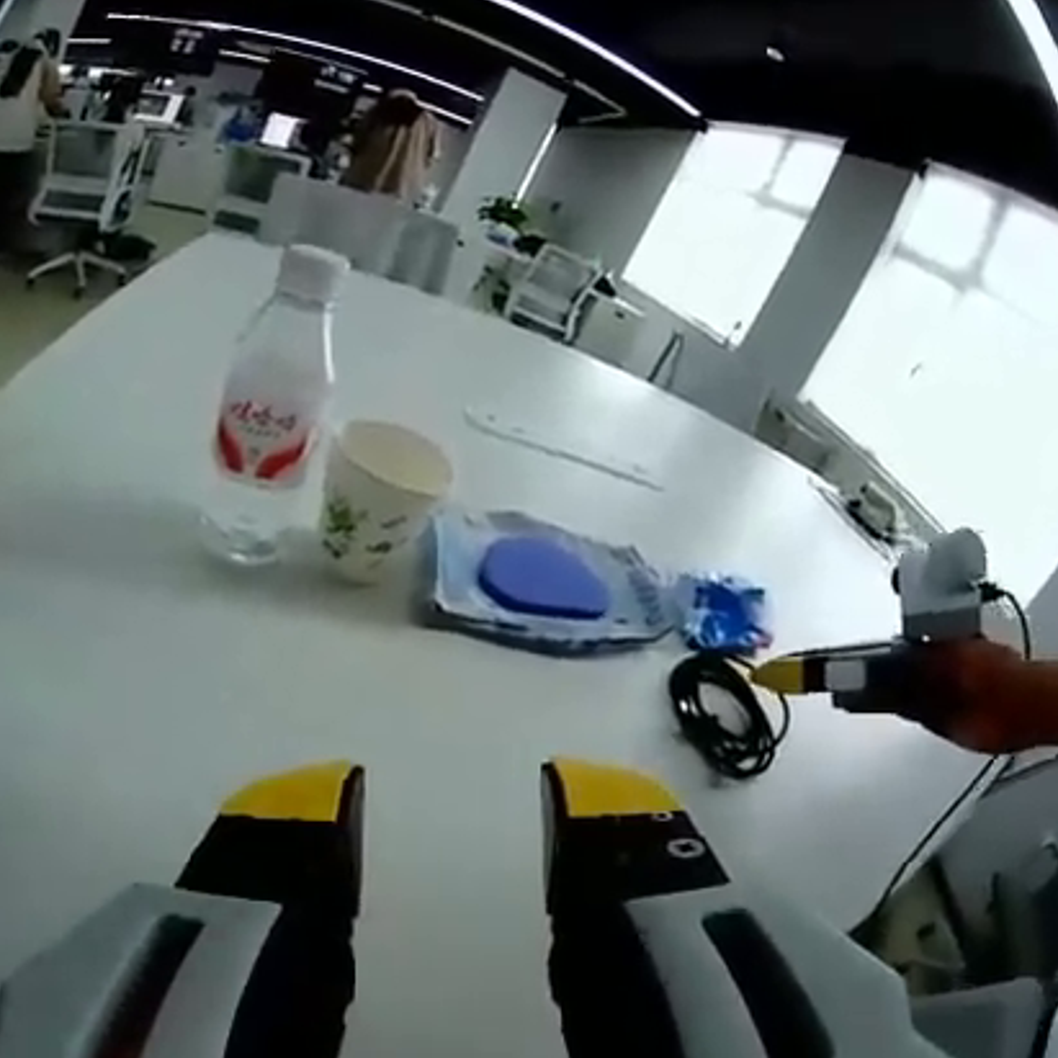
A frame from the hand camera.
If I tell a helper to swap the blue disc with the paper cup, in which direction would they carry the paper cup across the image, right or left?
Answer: right
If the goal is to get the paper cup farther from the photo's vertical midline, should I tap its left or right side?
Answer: right
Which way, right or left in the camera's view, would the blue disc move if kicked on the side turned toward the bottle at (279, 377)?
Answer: right
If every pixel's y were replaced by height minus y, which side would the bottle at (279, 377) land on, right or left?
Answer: left
